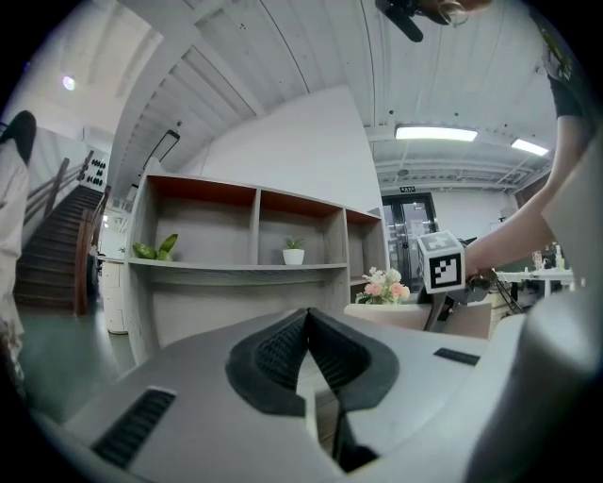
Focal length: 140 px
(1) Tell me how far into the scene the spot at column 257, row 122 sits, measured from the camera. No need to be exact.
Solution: 136cm
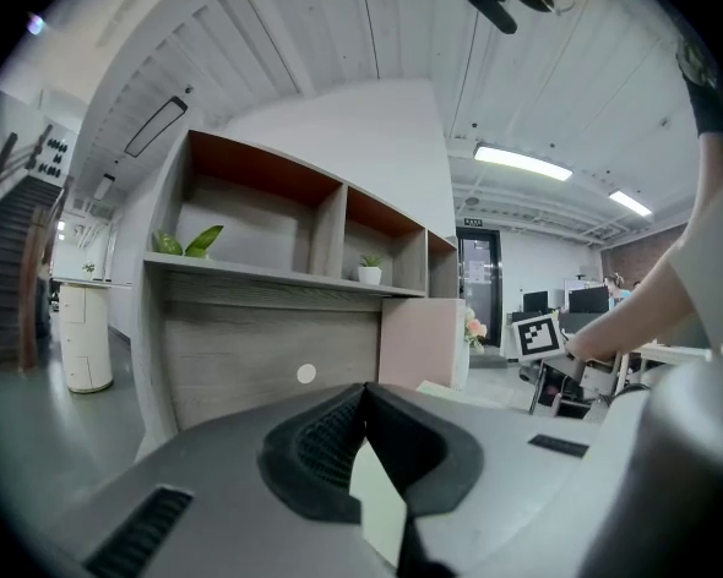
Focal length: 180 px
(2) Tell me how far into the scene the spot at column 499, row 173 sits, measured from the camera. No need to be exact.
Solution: 191cm
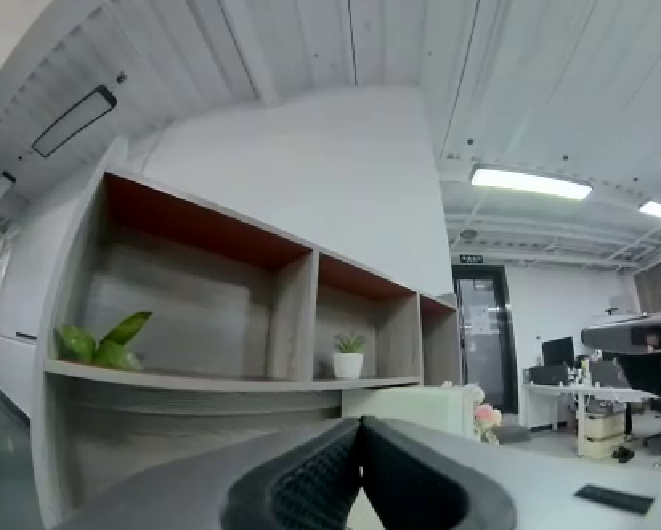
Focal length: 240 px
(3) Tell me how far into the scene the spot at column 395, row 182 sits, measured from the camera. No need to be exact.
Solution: 113cm
